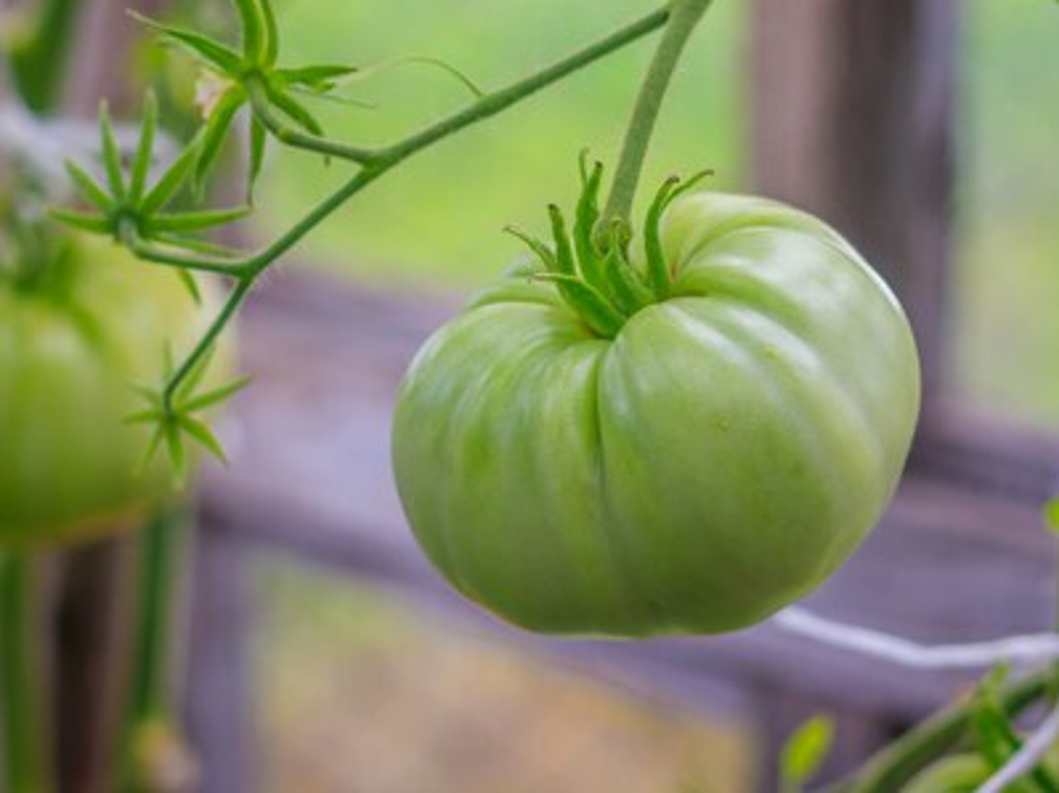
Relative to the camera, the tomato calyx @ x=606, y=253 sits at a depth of 472 millimeters.
